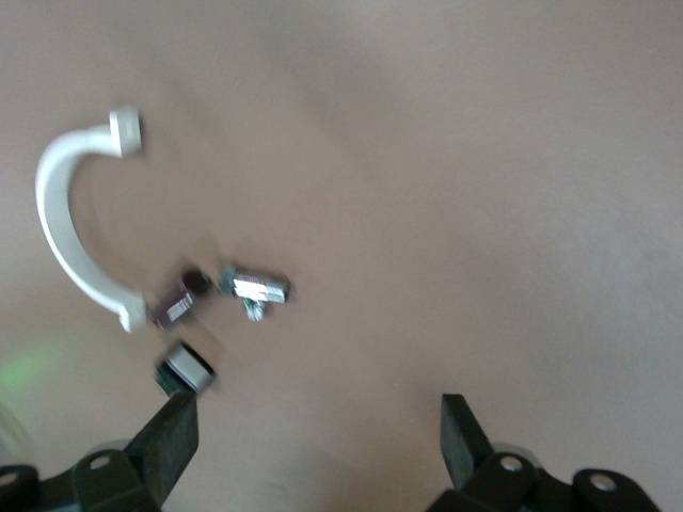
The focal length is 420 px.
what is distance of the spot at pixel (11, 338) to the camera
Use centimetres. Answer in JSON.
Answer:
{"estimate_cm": 48.5}
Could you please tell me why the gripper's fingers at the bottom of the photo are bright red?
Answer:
The gripper's fingers are actually black, not bright red.
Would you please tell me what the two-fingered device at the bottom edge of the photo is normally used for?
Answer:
It is a gripper, which is normally used for grasping and moving objects.
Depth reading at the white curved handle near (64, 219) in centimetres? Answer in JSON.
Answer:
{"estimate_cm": 38.1}
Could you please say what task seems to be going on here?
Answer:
The gripper seems to be positioned over a few small objects on a plain surface, possibly to pick one up, though the exact task isn't clear.
